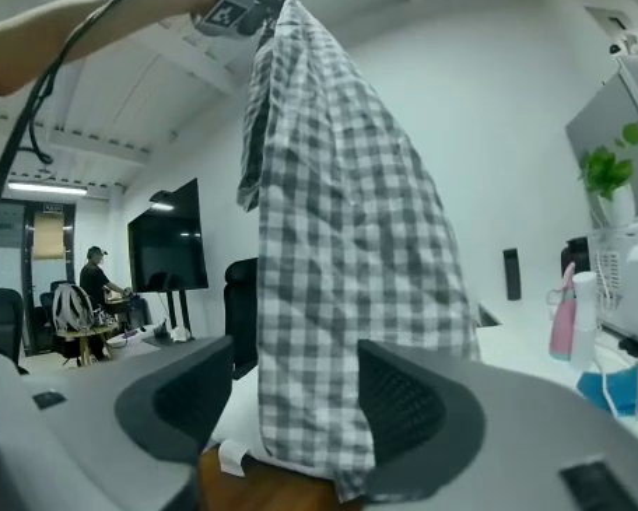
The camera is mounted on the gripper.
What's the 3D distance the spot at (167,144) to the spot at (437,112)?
Best guess: 2776 millimetres.
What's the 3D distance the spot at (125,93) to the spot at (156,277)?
Best guess: 1796 millimetres.
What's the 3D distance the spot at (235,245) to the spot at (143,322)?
Best guess: 2194 millimetres.
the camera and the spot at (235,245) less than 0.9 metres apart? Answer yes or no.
no
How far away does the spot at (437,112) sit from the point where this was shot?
It's 900 millimetres away.
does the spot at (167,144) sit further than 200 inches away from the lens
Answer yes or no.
no
